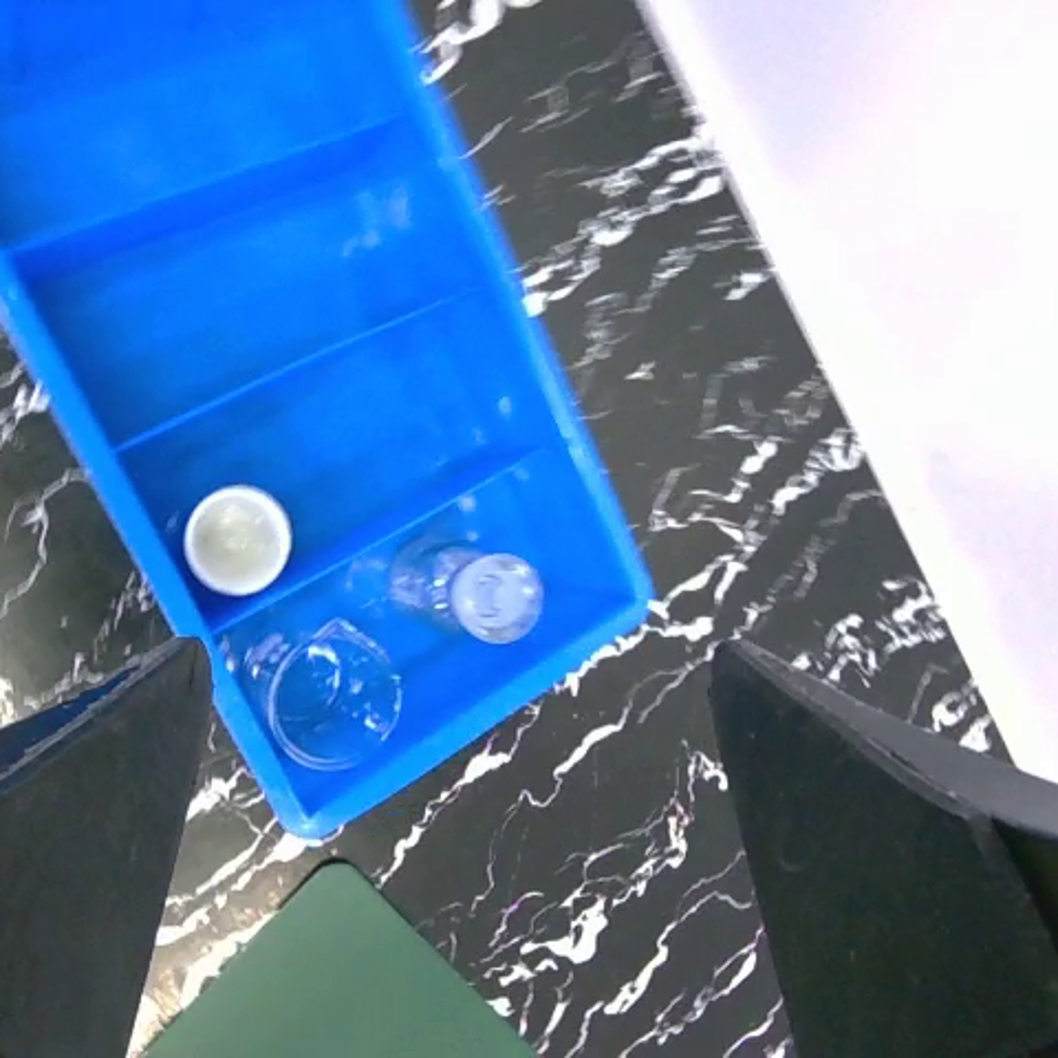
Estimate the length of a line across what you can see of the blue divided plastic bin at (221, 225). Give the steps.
True span: about 19.5 cm
Opposite edges: (62, 425), (477, 191)
Span in the image = sqrt((477 - 62)^2 + (425 - 191)^2) = 476 px
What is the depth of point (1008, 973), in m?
0.067
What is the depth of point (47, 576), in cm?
38.1
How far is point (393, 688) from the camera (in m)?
0.382
